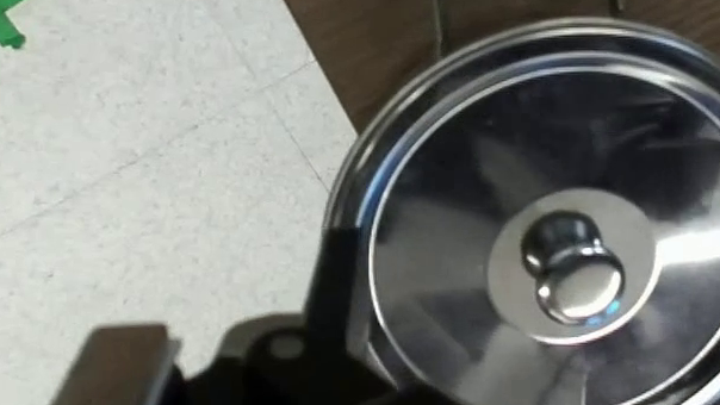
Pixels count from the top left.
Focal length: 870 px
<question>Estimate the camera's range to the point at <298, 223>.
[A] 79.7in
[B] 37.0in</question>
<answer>B</answer>
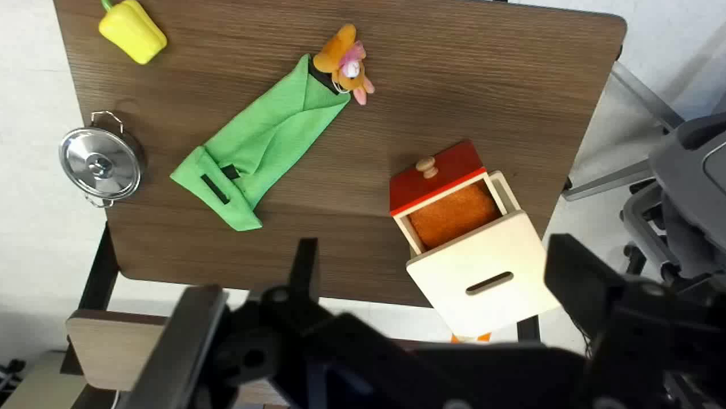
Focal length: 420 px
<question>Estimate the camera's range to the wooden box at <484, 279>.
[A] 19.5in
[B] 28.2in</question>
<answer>A</answer>
